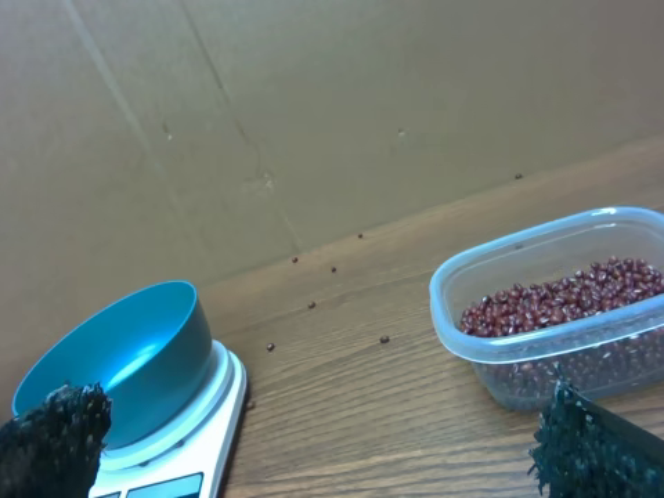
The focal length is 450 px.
camera range to the spot at column 29, row 335 (mm):
773
distance camera to the spot at column 567, row 253 (mm):
332
estimated depth of the spot at column 141, row 137 (mm):
603
viewer distance to the spot at column 15, row 306 (mm):
749
how much farther the spot at column 132, row 93 is than the spot at column 129, row 375 (mm):
260
